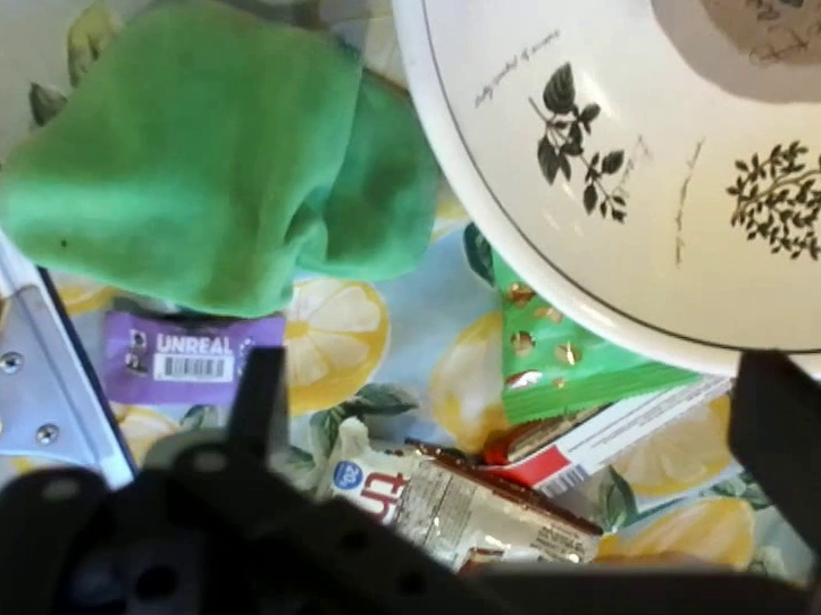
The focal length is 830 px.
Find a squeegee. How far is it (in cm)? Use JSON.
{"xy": [23, 348], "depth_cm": 33.7}
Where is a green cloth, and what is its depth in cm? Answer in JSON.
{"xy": [185, 158], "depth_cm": 28.4}
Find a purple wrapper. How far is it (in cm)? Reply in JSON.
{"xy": [185, 357], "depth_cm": 35.0}
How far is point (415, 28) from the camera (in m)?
0.240
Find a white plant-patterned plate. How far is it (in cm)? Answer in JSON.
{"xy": [652, 294], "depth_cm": 30.8}
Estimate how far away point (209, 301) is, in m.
0.300
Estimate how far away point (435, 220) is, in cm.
34.4
